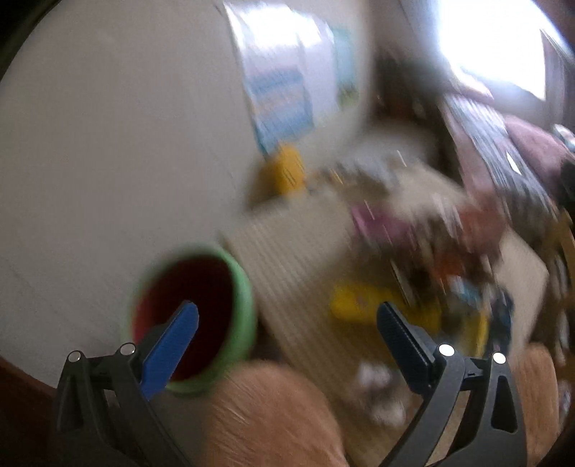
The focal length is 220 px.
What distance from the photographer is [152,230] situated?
476 millimetres

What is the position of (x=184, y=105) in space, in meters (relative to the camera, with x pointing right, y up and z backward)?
(-0.254, 0.337, -0.425)

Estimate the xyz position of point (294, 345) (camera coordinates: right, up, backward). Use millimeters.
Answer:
(8, -133, -264)

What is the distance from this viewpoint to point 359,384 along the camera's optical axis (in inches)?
8.50

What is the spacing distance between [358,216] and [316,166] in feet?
3.032

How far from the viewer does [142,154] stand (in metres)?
0.386

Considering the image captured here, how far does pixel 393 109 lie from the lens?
6.345 ft

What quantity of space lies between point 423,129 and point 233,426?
2.565 metres

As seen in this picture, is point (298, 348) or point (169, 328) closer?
point (169, 328)

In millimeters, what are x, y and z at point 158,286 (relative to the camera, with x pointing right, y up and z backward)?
(-243, -84, -360)

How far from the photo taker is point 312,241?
379 mm

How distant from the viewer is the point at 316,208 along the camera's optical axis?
17.10 inches

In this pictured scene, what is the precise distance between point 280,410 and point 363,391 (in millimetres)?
119

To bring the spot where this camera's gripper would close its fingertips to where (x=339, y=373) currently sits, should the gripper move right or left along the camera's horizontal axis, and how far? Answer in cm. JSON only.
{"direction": "right", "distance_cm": 6.3}

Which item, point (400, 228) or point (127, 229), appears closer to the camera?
point (400, 228)

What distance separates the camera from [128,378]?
0.047 meters

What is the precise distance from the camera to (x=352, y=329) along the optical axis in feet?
0.873

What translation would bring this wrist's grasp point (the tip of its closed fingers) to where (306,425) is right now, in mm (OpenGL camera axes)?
(16, -122, -9)

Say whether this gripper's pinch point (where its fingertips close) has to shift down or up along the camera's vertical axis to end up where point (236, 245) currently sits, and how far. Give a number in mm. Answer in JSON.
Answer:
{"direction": "up", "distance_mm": 29}

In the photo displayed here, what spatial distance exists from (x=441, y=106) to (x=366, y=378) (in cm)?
196.1

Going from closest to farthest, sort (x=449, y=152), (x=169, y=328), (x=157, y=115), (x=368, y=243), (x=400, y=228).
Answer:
(x=169, y=328)
(x=400, y=228)
(x=368, y=243)
(x=157, y=115)
(x=449, y=152)

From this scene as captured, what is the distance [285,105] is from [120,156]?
64.8cm

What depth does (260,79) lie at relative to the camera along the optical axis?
0.593 meters

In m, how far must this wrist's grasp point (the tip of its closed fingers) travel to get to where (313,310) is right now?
0.178

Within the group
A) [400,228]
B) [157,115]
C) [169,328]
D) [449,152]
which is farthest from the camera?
[449,152]

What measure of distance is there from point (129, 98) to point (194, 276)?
407 millimetres

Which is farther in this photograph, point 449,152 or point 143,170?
point 449,152
